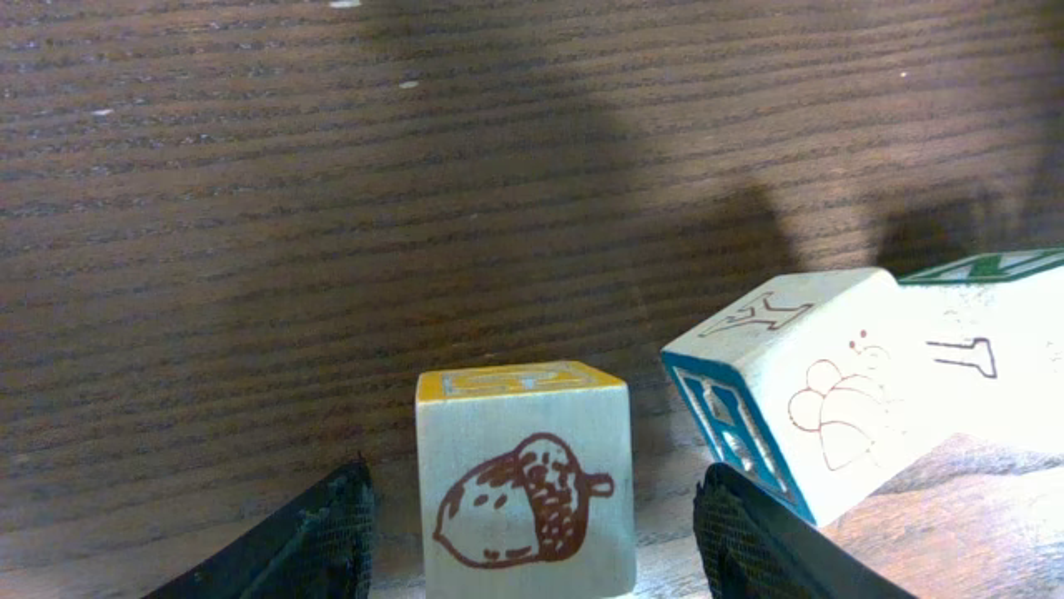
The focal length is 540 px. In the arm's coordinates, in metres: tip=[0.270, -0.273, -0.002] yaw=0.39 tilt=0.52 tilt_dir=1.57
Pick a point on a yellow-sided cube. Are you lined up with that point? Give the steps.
Yellow-sided cube: at (522, 425)
Where the gripper would land: (530, 491)
Offset right in the image ≈ -0.005 m
Offset up in the image ≈ 0.016 m
Image right, in the arm's axes = (cos(yaw), sin(yaw)) = (cos(0.39), sin(0.39)) = (0.925, 0.380)
Image up, in the arm's axes = (-sin(yaw), cos(yaw)) = (-0.380, 0.925)
Move = offset right × image right + offset up × image up = -0.005 × (0.925, 0.380) + 0.016 × (-0.380, 0.925) = (-0.011, 0.013) m
Goal = tip + move = (0.270, -0.273) + (-0.011, 0.013) = (0.259, -0.260) m
Distance to move = √((-0.011)² + 0.013²) = 0.017 m
Lined up (within 0.02 m)? 0.017 < 0.02, so yes
